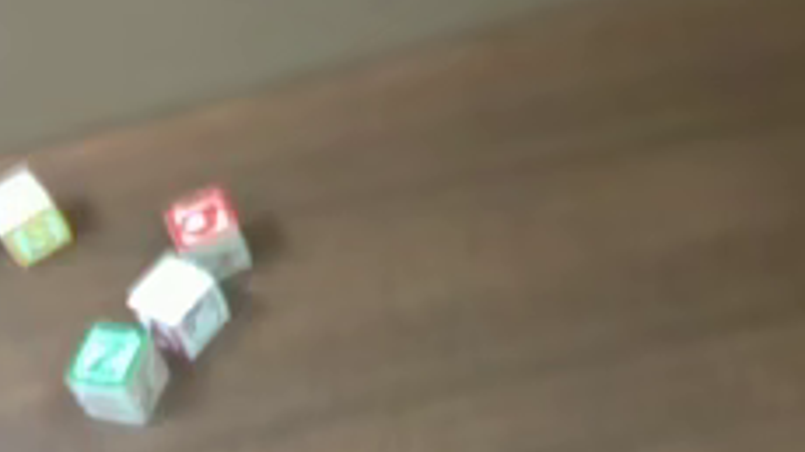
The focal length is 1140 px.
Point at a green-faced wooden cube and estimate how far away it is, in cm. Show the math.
Pixel: (113, 376)
Edge pixels: (96, 418), (140, 330)
Apparent size = sqrt((140 - 96)^2 + (418 - 330)^2) = 98 px
Actual size: about 4.4 cm
Distance = focal length * actual size / apparent size = 1140 * 4.4 / 98 = 51.2 cm
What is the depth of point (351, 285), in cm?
54.7
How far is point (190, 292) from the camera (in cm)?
51.7
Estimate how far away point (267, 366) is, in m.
0.520
